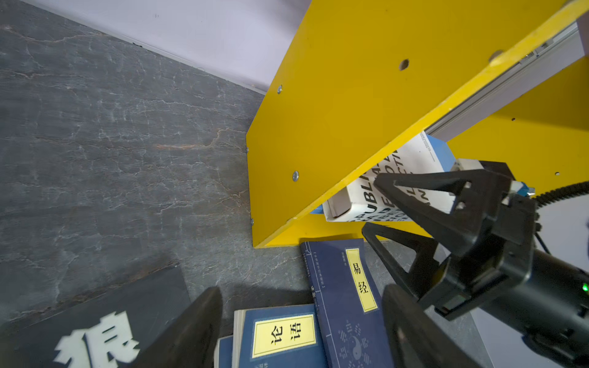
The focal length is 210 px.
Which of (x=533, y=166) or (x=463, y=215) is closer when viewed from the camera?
(x=463, y=215)

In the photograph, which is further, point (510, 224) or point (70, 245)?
point (70, 245)

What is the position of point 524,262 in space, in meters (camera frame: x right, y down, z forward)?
(0.129, 0.043, 0.117)

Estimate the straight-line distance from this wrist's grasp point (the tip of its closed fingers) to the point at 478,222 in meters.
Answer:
0.118

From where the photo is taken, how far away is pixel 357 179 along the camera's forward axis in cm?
19.4

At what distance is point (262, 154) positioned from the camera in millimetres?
312

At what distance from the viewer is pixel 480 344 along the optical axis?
18.65 inches

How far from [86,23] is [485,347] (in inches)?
38.94

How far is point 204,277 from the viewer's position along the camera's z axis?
0.258m

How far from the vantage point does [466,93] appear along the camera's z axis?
10.4 centimetres

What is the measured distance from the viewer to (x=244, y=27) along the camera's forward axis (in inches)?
15.81

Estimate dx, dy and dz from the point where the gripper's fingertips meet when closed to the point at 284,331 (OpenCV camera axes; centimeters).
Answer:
(-1.6, 11.6, 15.3)

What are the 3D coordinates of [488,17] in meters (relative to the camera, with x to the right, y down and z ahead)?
(0.087, -0.070, 0.094)

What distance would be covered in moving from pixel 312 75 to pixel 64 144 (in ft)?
0.989

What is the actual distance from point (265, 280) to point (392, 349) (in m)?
0.236

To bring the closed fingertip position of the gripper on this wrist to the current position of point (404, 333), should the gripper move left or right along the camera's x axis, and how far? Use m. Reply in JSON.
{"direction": "right", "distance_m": 0.040}

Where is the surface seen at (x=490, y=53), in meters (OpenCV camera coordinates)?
(0.086, -0.053, 0.092)

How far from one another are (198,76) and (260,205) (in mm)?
284

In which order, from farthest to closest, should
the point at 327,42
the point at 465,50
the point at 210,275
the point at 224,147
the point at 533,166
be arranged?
the point at 533,166 > the point at 224,147 > the point at 210,275 > the point at 327,42 > the point at 465,50

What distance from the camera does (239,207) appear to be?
32.3 centimetres

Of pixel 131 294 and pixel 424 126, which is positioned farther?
pixel 131 294

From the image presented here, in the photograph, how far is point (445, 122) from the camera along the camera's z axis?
690 mm

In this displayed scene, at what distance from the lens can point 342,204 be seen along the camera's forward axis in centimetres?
18.7

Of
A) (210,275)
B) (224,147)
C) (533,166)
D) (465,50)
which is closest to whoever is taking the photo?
(465,50)

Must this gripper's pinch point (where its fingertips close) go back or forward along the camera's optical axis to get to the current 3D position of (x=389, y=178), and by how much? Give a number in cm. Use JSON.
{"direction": "forward", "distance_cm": 8.4}

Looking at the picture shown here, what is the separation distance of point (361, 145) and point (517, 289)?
0.132 m

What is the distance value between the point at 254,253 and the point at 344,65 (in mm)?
251
